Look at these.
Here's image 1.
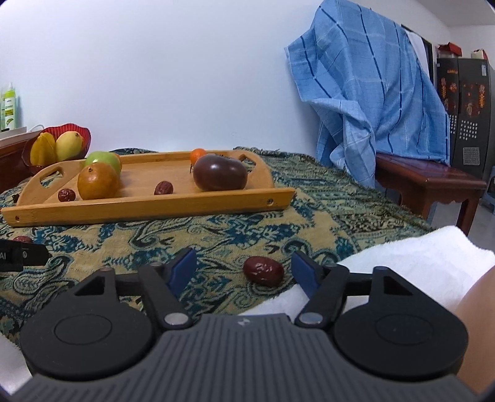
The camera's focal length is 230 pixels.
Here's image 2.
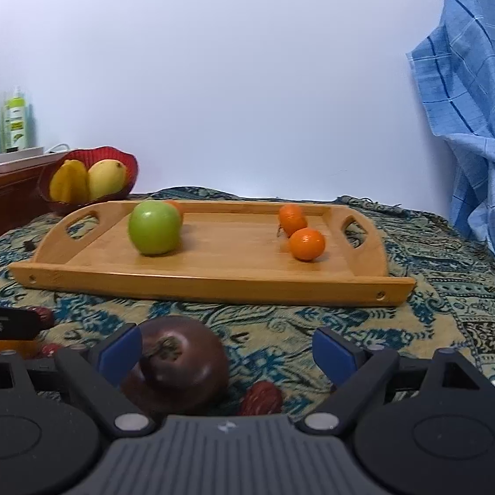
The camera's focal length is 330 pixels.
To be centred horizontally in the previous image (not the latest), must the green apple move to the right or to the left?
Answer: right
